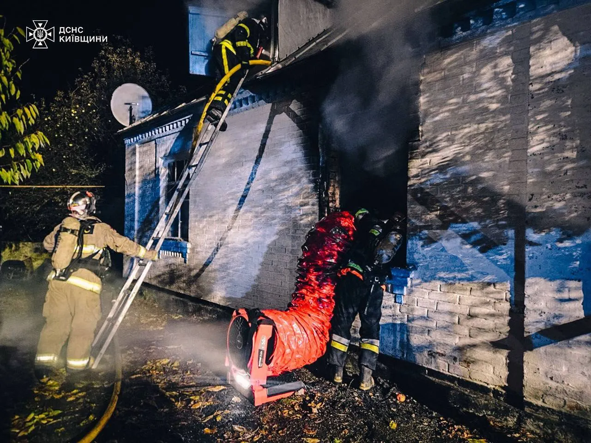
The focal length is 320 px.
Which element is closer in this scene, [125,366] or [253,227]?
[125,366]

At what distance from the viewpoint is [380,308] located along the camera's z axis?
406 cm

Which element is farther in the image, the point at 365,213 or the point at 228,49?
the point at 228,49

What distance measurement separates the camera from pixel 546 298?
9.94 ft

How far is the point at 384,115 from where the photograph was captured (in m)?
4.53

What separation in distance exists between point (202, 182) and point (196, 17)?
147 inches

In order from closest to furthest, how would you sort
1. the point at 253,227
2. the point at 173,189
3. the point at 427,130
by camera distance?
the point at 427,130 < the point at 253,227 < the point at 173,189

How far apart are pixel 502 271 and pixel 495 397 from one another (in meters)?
1.32

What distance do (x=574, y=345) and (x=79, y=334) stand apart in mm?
5727

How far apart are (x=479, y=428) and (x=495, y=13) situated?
171 inches

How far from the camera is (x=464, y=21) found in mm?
3586

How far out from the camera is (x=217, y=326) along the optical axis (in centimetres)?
648

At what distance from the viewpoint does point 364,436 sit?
3.23 meters

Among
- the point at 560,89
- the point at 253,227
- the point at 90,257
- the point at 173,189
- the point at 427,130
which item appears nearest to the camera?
the point at 560,89

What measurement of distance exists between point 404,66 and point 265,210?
310cm

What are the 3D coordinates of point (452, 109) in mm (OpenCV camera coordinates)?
(1806, -1291, 3674)

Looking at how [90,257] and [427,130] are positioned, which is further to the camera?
[90,257]

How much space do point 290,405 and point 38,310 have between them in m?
6.80

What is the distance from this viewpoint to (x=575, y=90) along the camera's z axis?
295 centimetres

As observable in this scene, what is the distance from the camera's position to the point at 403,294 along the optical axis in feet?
13.1

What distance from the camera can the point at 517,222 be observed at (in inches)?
127

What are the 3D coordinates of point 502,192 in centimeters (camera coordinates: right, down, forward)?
(215, -30, 331)

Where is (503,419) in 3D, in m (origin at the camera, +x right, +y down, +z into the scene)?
(2.14, 2.04, 3.29)
